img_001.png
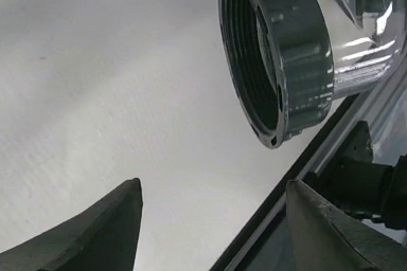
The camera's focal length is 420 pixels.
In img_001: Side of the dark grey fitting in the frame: right.
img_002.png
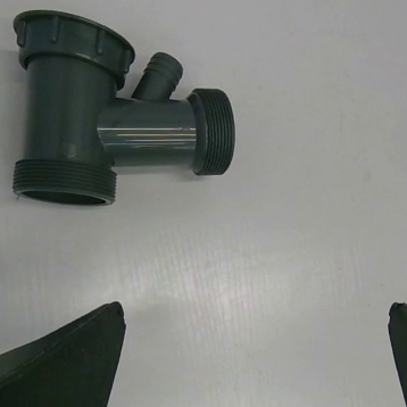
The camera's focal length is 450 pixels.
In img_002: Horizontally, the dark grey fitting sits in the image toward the left.
